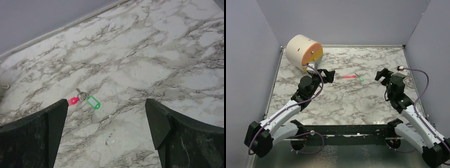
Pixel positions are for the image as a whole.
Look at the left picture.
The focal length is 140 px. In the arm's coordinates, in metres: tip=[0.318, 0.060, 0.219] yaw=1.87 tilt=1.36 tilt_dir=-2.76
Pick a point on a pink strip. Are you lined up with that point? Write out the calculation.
Pink strip: pixel (73, 101)
Going straight down, the gripper lands at: (138, 128)
Offset right in the image ≈ -0.184 m
Offset up in the image ≈ 0.087 m
Image right, in the arm's axes = (cos(yaw), sin(yaw)) = (cos(1.87), sin(1.87)) = (-0.295, 0.956)
Image up, in the arm's axes = (-sin(yaw), cos(yaw)) = (-0.956, -0.295)
Move = offset right · image right + offset up · image up = -0.184 · (-0.295, 0.956) + 0.087 · (-0.956, -0.295) = (-0.029, -0.202) m
New position = tip + move = (0.318, 0.060) + (-0.029, -0.202) = (0.289, -0.142) m
Distance to move = √((-0.029)² + (-0.202)²) = 0.204 m
Lined up (within 0.02 m)? 0.204 ≥ 0.02, so no
